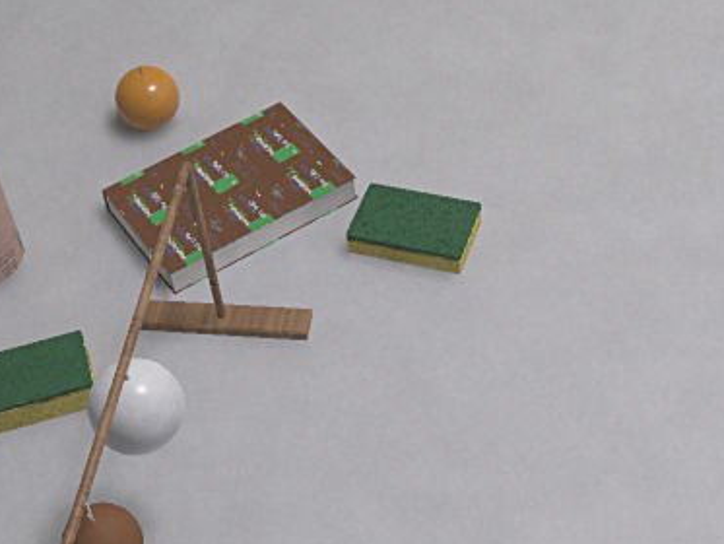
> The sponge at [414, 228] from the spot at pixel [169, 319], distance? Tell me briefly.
Between the sponge at [414, 228] and the spot at pixel [169, 319], the distance is 0.24 metres.
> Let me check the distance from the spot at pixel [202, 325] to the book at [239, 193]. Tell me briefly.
The spot at pixel [202, 325] and the book at [239, 193] sit about 0.15 metres from each other.
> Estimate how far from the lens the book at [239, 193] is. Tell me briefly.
The book at [239, 193] has a depth from the camera of 1.36 metres.
